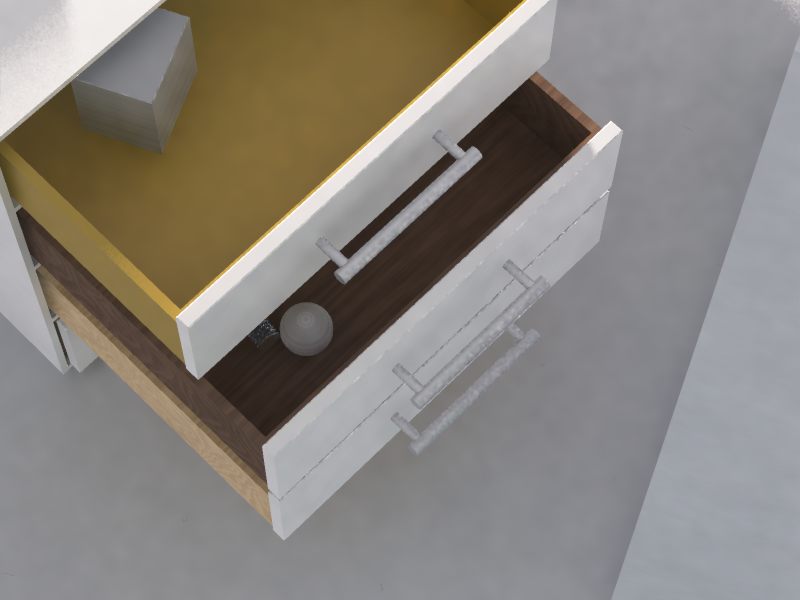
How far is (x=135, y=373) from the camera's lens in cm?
189.0

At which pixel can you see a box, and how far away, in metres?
(139, 82), 1.709 metres

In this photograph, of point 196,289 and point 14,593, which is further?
point 14,593

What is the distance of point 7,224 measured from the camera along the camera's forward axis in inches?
70.52

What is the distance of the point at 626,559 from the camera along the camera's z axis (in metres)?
1.859

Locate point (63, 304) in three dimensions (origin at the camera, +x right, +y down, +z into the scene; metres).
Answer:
(-0.261, 0.004, 1.914)

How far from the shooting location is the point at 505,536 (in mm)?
2023

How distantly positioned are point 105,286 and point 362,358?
0.620 feet

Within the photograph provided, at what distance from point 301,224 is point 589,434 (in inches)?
19.23

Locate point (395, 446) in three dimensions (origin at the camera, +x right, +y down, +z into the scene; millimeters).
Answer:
(-4, 122, 2051)

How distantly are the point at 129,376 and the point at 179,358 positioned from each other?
20.2 centimetres

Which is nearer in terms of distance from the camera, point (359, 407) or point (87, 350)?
point (359, 407)

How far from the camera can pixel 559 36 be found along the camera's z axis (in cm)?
219.6

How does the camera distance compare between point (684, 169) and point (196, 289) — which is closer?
point (196, 289)

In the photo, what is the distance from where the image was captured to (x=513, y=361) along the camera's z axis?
1.900m

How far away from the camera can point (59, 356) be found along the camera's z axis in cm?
203.7

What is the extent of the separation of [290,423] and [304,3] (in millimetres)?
325

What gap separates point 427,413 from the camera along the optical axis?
2062 mm
